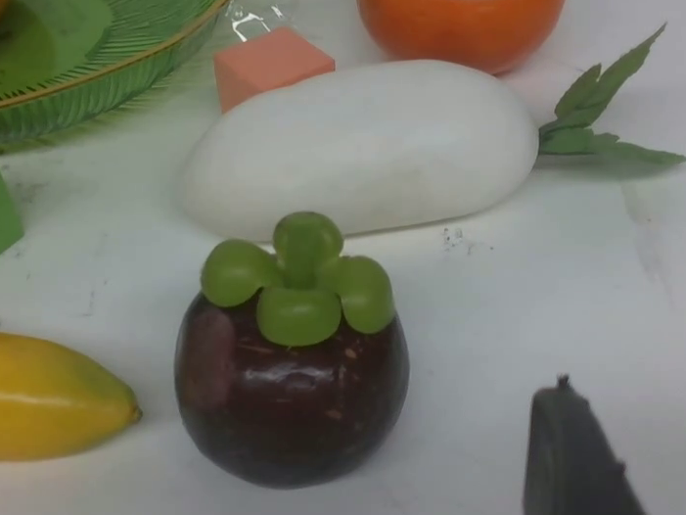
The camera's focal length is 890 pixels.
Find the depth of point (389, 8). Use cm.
36.4cm.

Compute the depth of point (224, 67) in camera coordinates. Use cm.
The depth is 34.1cm.

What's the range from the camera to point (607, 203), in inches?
Estimated at 13.0in.

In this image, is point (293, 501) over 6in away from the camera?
yes

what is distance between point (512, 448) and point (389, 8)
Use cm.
Roughly 19.2cm.

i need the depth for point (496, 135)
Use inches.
About 12.0in.

